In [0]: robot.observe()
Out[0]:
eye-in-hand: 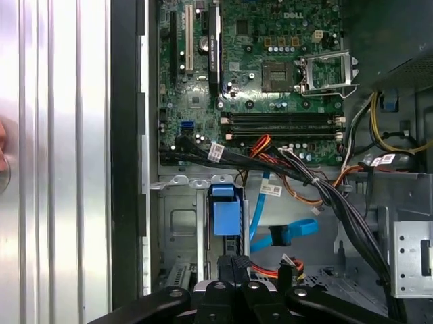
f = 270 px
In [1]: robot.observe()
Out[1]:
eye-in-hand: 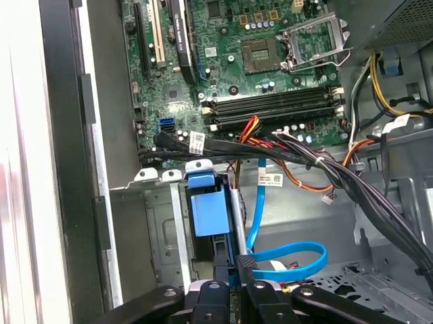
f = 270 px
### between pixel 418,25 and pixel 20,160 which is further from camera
The farther one is pixel 20,160.

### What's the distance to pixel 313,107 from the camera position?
The depth is 0.303 meters.

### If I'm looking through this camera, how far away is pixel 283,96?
The camera is 0.307 meters from pixel 283,96.

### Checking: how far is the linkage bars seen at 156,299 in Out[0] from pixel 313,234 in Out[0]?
The distance is about 0.313 meters.

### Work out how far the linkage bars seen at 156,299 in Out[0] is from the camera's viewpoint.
0.103 meters from the camera.

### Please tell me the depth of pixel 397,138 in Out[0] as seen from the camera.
I'd estimate 0.364 meters.

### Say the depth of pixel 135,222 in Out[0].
About 0.195 meters from the camera.

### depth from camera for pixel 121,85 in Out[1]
0.281 meters from the camera.

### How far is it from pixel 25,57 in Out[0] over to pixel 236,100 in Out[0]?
My estimate is 0.300 meters.

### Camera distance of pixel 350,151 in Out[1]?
I'd estimate 0.288 meters.

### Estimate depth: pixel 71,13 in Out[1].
Looks like 0.164 meters.

